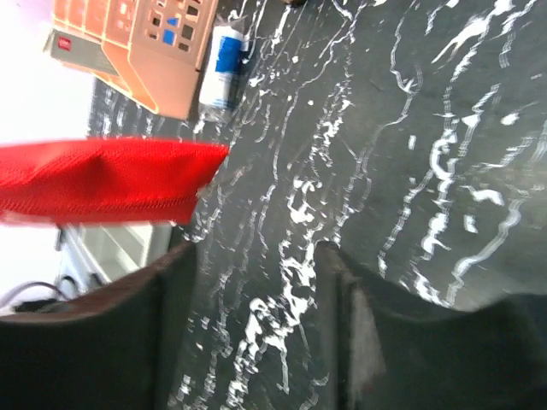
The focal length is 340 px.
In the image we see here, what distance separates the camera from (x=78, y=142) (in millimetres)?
118

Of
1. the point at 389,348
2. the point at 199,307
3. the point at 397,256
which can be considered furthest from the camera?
the point at 199,307

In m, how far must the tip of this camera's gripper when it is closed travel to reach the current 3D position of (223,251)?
0.245

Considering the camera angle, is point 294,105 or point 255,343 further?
point 255,343

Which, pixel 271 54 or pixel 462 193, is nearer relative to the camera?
pixel 462 193

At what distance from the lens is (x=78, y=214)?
126 mm

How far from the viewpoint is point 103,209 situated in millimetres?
128

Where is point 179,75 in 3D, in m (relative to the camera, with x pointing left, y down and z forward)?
(0.115, -0.161, 0.407)

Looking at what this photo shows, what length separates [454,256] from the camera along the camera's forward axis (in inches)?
8.79

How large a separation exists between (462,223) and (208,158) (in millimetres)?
176

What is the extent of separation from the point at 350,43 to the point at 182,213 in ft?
0.711

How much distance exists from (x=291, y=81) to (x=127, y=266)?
406mm

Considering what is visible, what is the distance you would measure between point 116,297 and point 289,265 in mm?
248

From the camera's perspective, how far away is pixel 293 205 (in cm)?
31.7

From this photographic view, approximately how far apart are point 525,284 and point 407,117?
0.132 metres

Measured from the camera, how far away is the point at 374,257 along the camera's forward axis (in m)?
0.262

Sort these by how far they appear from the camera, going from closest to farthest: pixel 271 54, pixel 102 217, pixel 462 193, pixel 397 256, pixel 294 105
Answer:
pixel 102 217 < pixel 462 193 < pixel 397 256 < pixel 294 105 < pixel 271 54

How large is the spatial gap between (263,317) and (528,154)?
26.0 centimetres

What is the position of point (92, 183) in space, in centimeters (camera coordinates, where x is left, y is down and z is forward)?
(6.6, -0.9, 12.2)

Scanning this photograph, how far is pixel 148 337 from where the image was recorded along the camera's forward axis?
8.4 cm

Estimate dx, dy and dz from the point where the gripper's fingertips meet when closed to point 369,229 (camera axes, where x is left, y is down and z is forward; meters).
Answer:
(-0.083, 0.000, 0.115)

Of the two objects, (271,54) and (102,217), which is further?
(271,54)

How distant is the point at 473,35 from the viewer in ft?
0.709

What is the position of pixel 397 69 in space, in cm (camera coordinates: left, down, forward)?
(-9.2, -10.4, 25.0)

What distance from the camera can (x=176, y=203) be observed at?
0.458 ft

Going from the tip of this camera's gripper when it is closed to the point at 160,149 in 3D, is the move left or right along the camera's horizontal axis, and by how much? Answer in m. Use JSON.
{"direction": "left", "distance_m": 0.035}

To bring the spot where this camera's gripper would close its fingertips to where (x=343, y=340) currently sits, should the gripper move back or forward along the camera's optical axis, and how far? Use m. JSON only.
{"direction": "back", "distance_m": 0.054}
